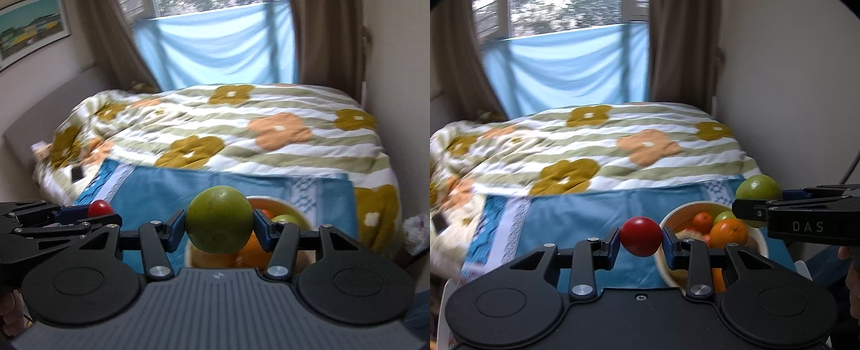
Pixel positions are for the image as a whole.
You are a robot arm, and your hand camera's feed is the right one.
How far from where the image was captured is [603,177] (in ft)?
2.459

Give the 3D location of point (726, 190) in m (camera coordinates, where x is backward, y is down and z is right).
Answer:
(-0.437, 0.006, 0.198)

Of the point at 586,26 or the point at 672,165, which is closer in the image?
the point at 672,165

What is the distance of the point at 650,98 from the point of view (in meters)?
1.451

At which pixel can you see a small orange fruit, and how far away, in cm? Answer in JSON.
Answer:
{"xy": [703, 222], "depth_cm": 33.8}

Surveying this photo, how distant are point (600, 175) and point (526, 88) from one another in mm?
1191

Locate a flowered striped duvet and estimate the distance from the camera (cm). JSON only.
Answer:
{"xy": [618, 146], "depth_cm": 89.7}

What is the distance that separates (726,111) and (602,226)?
127.0 centimetres

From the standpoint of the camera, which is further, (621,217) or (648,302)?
(621,217)

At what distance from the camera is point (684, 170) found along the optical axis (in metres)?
0.796

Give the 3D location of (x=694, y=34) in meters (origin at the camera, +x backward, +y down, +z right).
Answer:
(-1.080, -1.071, 0.370)

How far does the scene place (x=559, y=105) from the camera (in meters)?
1.434

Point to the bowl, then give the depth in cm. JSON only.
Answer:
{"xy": [670, 215], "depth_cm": 34.6}

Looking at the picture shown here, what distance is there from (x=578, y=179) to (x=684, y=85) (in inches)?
44.06

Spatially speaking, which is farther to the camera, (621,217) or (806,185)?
(806,185)

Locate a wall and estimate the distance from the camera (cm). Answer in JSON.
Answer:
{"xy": [793, 94], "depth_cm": 65.7}

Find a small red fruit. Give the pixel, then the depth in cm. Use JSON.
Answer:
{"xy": [641, 236], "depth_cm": 13.0}

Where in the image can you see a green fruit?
(725,216)

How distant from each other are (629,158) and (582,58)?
1.015 m

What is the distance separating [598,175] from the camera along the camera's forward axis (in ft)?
2.492

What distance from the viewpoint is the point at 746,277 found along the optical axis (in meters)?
0.065

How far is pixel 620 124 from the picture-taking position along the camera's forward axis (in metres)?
1.052

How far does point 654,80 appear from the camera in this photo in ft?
4.350
